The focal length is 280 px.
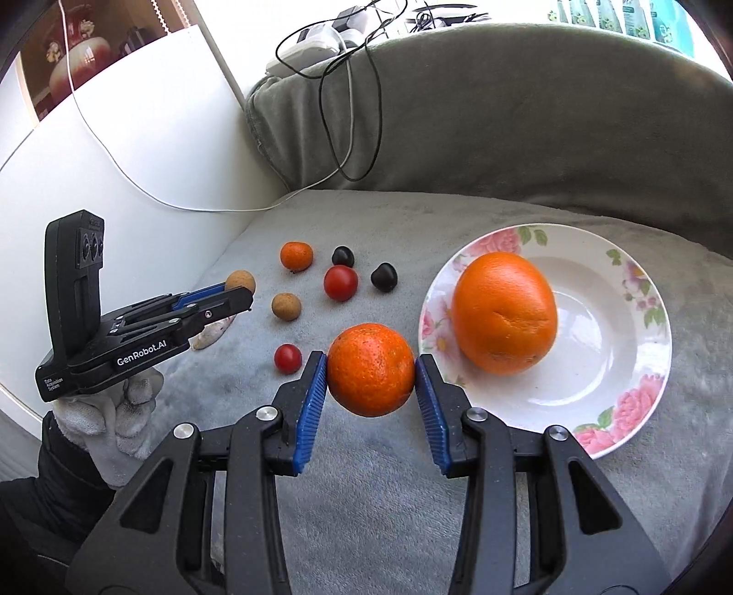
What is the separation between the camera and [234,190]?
41.6 centimetres

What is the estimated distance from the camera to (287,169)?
440mm

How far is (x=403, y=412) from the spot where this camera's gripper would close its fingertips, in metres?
0.063

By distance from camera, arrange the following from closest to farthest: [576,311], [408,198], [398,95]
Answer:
1. [576,311]
2. [398,95]
3. [408,198]

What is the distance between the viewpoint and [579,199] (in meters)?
0.232

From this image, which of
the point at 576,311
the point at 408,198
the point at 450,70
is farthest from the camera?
the point at 408,198

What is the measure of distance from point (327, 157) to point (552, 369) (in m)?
0.388

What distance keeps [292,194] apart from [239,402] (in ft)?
1.171

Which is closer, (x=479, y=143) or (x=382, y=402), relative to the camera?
(x=382, y=402)

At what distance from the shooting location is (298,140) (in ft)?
1.248

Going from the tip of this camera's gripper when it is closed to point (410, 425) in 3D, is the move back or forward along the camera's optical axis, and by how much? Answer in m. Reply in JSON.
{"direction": "forward", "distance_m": 0.032}

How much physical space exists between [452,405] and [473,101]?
0.906 feet

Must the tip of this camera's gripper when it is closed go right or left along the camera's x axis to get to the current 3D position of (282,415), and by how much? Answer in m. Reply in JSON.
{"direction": "left", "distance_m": 0.027}

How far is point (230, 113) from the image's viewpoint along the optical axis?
1.192 ft

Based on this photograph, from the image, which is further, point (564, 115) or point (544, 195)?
point (544, 195)

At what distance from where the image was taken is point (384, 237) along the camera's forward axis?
11.58 inches

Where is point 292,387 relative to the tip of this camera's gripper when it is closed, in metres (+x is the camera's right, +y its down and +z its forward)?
(-0.027, -0.002, -0.037)

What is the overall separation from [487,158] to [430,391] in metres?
0.274

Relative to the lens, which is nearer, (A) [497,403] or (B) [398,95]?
(A) [497,403]

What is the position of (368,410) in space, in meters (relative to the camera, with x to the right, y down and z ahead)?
(0.000, 0.048, 0.105)

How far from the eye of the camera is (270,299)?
0.294 m

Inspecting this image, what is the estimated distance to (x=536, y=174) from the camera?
0.810 ft

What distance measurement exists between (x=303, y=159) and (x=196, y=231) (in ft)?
0.677

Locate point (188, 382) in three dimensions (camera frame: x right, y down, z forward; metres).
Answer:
(-0.196, 0.102, 0.250)

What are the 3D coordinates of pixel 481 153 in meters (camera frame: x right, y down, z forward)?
(0.124, -0.149, 0.267)

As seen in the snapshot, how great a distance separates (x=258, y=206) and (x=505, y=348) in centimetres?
45.9

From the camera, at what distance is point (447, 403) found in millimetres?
84
